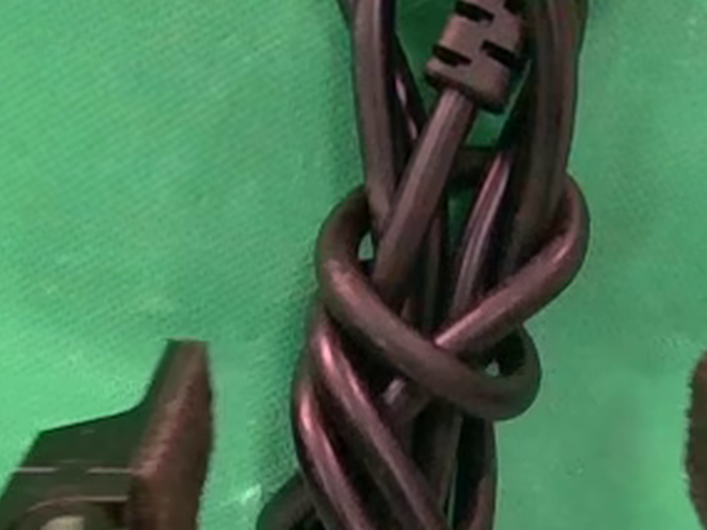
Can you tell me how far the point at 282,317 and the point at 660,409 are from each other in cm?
6.9

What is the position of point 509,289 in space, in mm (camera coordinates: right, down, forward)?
(22, 4, 153)

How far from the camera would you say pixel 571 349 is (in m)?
0.189

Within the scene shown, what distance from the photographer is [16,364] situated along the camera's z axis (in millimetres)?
186

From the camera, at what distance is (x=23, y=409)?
0.613 feet

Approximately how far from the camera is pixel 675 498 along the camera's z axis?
193 mm

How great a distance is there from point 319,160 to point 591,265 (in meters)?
0.050

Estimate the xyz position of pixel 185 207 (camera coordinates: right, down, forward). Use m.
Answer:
(-0.028, -0.009, 0.184)

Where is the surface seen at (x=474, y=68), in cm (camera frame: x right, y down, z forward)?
(1.7, -2.7, 15.4)

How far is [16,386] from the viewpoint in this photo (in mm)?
186

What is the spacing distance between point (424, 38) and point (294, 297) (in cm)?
4.8

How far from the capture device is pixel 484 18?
0.510 feet

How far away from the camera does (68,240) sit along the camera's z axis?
18.4 cm

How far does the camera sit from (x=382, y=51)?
160mm

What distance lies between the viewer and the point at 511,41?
6.04 inches

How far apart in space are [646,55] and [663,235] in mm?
30
